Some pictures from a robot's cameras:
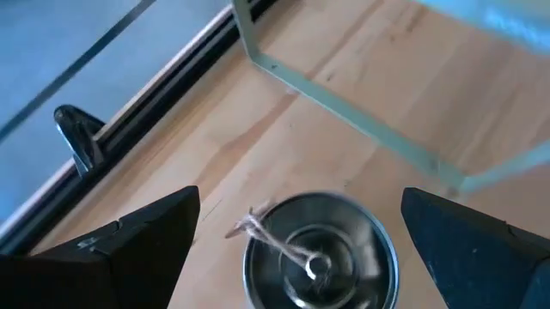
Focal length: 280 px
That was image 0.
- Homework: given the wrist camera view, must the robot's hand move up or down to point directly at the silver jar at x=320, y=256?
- down
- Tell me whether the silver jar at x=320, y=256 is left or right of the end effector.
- right
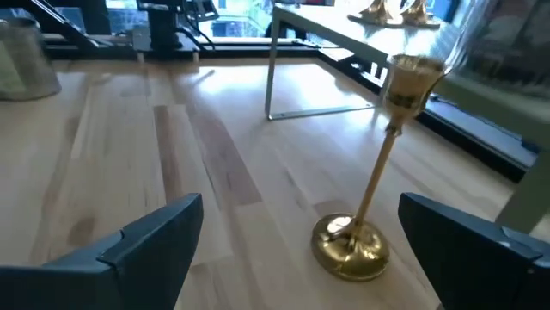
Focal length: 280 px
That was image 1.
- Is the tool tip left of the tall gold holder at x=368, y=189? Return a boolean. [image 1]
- true
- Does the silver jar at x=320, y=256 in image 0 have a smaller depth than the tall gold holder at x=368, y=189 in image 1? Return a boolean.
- true
